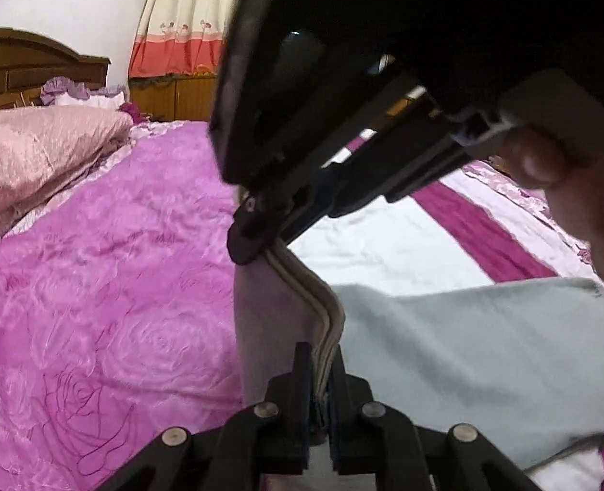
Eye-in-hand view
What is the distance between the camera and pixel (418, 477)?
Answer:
It's 43 millimeters away.
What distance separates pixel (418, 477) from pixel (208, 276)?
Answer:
The distance is about 272 millimeters.
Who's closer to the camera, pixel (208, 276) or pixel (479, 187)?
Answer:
Pixel (208, 276) is in front.
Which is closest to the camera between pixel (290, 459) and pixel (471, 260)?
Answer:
Pixel (290, 459) is the nearer one.
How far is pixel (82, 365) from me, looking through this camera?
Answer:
It's 165 millimeters away.
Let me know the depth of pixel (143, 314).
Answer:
Maybe 225 millimeters.
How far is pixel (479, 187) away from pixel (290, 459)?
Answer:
My estimate is 933 millimeters.
